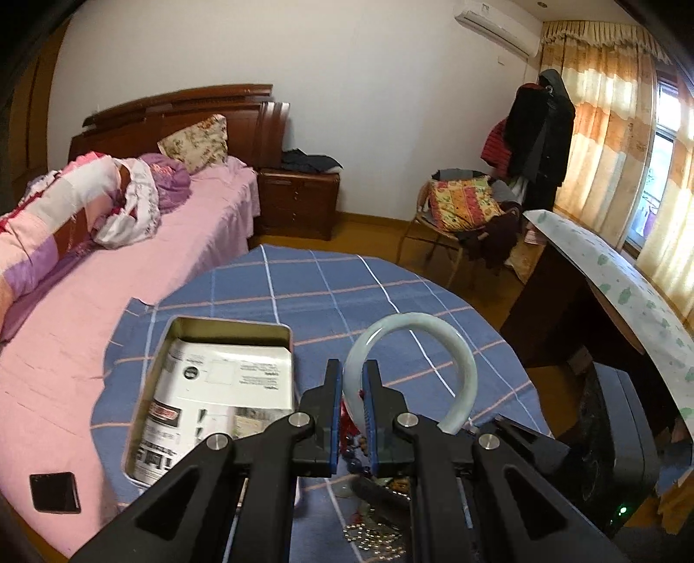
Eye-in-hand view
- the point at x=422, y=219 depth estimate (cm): 139.2
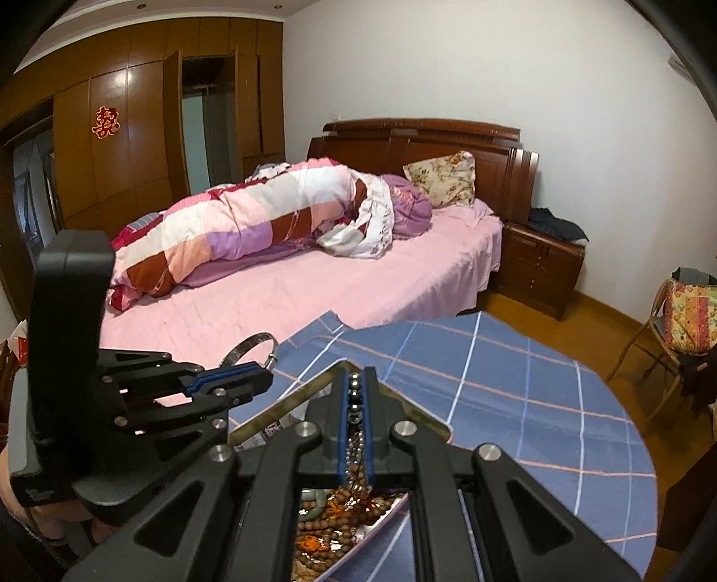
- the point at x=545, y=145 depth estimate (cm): 121.7
